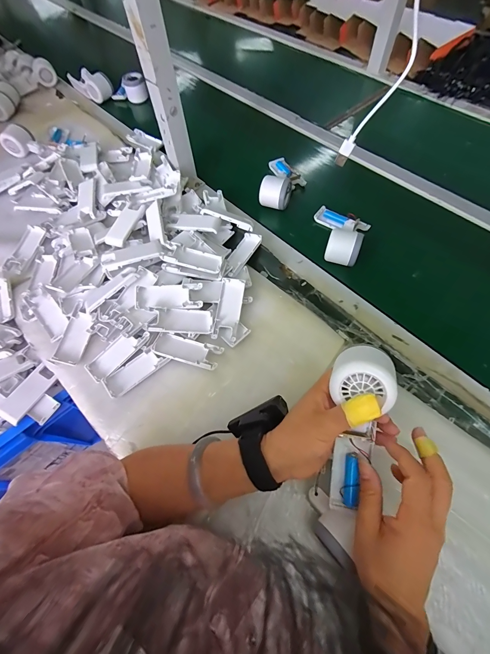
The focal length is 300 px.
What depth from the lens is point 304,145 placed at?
798 millimetres

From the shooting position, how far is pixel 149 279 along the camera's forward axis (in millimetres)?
490

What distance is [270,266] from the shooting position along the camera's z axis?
1.785 feet

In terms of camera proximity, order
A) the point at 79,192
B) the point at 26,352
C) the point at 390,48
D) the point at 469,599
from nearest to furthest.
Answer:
the point at 469,599, the point at 26,352, the point at 79,192, the point at 390,48

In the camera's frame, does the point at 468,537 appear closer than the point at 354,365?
No

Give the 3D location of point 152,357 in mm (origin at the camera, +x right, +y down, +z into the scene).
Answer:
(-144, 47, 461)

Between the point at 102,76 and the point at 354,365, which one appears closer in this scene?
the point at 354,365

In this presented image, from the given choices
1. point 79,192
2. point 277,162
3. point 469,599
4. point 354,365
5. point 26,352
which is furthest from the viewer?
point 277,162

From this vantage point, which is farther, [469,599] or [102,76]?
[102,76]

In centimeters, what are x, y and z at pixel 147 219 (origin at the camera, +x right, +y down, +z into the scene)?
(-18.6, -20.4, 56.4)

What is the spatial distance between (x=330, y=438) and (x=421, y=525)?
96mm

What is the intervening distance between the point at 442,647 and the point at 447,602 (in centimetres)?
3.8

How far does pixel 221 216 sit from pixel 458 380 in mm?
474

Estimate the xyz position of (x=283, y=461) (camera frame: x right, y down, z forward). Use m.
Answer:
(0.037, 0.128, 0.283)

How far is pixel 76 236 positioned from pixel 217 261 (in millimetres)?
283

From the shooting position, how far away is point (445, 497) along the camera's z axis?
257mm

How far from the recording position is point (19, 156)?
73.3 centimetres

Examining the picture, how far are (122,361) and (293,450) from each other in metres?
0.30

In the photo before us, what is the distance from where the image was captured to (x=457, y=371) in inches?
17.33

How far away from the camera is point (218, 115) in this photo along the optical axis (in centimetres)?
73.7

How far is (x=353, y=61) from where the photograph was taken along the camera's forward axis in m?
0.90

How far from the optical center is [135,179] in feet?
2.00

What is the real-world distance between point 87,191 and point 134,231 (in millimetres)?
161
